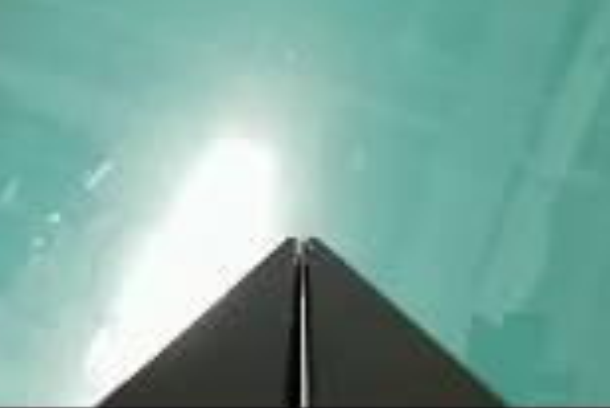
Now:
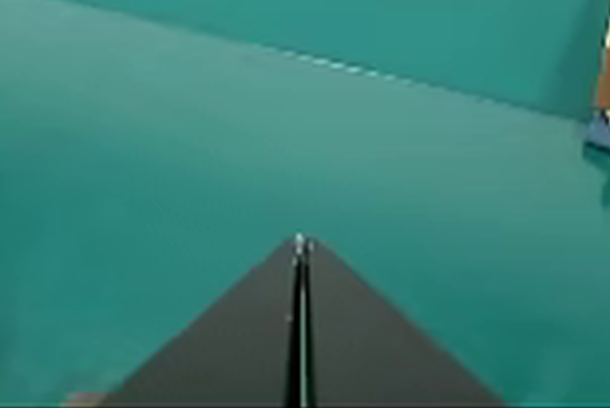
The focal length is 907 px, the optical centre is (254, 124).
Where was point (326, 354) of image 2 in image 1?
on the gripper
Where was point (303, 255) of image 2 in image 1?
on the gripper
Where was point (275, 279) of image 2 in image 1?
on the gripper
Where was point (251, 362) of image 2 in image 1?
on the gripper
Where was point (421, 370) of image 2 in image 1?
on the gripper
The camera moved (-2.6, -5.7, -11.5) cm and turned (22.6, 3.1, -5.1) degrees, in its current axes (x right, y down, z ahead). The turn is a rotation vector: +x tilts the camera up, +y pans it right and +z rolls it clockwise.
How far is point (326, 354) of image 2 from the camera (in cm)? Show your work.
Match in image 1: it moves with the camera, so can't triangulate
Depth by eye ≈ 12.4 cm
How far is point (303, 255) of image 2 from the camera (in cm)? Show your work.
Match in image 1: it moves with the camera, so can't triangulate
Depth by eye ≈ 15.8 cm
